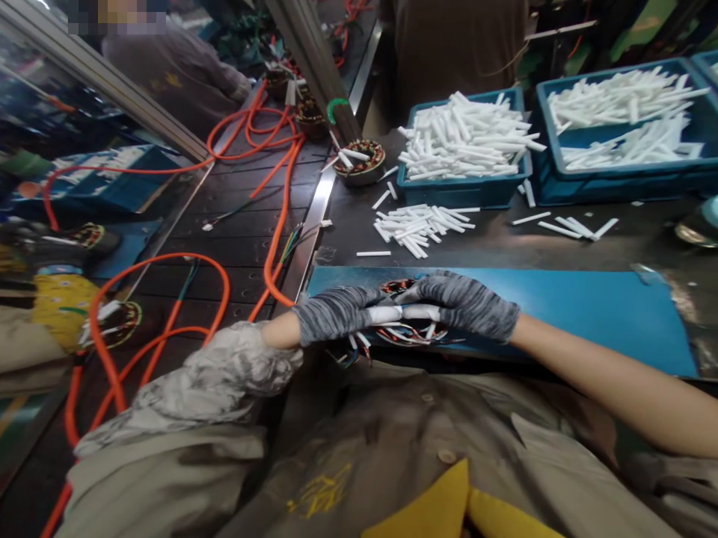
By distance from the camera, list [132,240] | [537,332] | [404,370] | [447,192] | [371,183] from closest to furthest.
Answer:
[537,332]
[447,192]
[404,370]
[371,183]
[132,240]

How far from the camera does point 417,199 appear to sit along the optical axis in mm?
421

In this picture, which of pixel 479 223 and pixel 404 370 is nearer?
pixel 479 223

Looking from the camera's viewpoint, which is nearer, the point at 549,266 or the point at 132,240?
the point at 549,266

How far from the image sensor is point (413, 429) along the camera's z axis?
9.55 inches

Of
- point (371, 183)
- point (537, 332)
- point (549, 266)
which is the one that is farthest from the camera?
point (371, 183)

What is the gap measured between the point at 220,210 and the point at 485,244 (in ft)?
2.22

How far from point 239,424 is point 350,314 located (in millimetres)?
224

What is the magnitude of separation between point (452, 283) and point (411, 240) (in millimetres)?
184

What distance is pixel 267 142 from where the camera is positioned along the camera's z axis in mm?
720

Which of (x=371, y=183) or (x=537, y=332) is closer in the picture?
(x=537, y=332)

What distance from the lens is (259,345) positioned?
22.1cm

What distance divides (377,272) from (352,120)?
0.47 metres

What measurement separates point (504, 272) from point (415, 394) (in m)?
0.28

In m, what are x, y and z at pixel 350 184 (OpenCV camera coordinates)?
(-0.018, -0.259, 0.548)

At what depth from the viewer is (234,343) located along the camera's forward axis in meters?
0.22

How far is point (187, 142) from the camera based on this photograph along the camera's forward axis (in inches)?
30.04

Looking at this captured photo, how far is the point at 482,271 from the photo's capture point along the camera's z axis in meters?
0.36

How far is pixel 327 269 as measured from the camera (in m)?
0.45

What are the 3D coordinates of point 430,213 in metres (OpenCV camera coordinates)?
(0.132, -0.134, 0.426)

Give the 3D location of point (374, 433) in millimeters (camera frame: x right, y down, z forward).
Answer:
(16, 222, 237)

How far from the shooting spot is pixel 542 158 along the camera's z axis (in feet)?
1.27

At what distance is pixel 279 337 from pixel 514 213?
0.45 m
